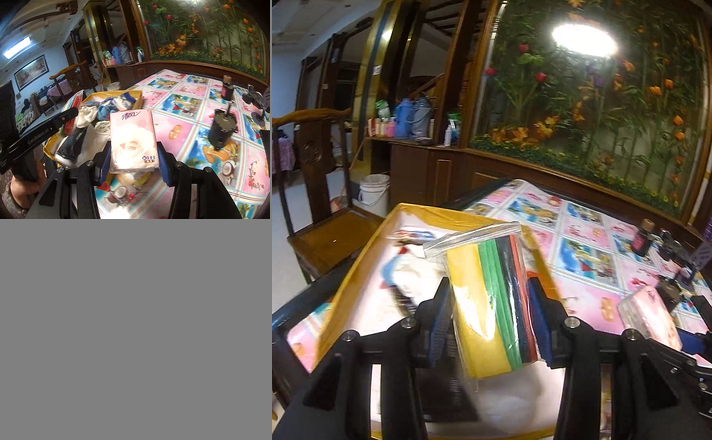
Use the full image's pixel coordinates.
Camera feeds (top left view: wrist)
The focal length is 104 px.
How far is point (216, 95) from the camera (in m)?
0.315
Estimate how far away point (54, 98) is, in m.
2.785
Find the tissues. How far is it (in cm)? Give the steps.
Pixel: (133, 140)
Edges: (111, 142), (155, 139)
Apparent size = √((155 - 111)² + (142 - 139)²) = 44 px
Actual size ≈ 4.8 cm
Distance = focal length · actual size / apparent size = 104 · 4.8 / 44 = 11.3 cm
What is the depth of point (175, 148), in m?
0.198
